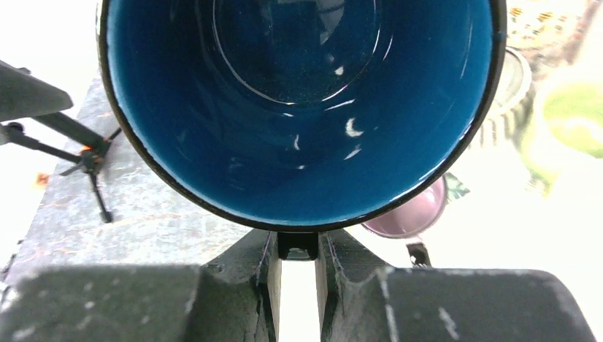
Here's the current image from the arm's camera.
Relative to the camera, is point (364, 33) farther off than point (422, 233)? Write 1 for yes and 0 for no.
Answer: 0
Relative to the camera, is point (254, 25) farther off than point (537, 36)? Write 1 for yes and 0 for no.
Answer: 0
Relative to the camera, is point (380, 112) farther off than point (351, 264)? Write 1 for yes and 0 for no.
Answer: 1
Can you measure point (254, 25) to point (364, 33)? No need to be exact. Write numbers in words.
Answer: four centimetres
